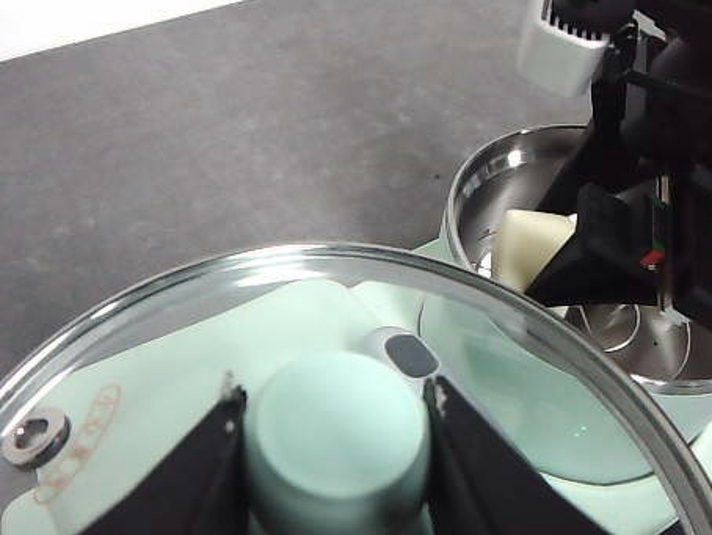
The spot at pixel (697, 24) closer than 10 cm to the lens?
No
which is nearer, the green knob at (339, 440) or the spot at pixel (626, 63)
green knob at (339, 440)
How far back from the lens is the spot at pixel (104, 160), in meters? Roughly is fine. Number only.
0.53
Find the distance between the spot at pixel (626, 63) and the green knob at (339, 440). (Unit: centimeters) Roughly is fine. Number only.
21
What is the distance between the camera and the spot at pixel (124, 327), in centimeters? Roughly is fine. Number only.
20
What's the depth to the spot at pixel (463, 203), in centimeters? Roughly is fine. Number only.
35
